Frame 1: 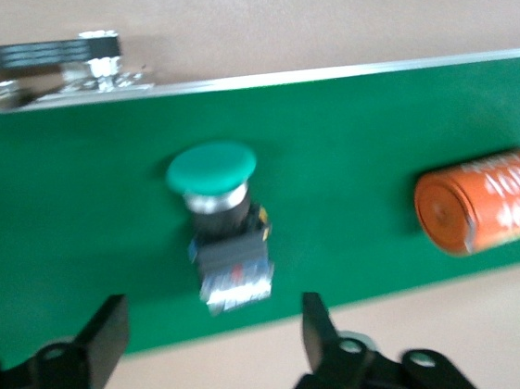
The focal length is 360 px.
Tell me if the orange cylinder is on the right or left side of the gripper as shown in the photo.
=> right
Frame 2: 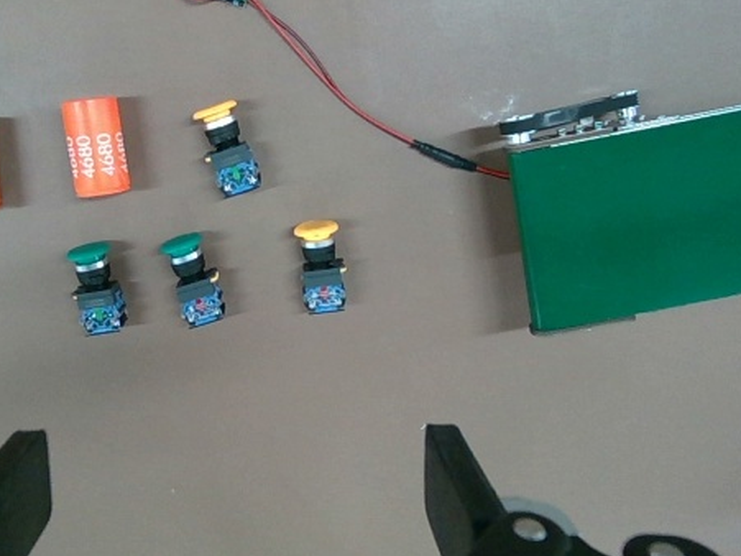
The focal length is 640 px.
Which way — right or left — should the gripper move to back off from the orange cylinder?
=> right
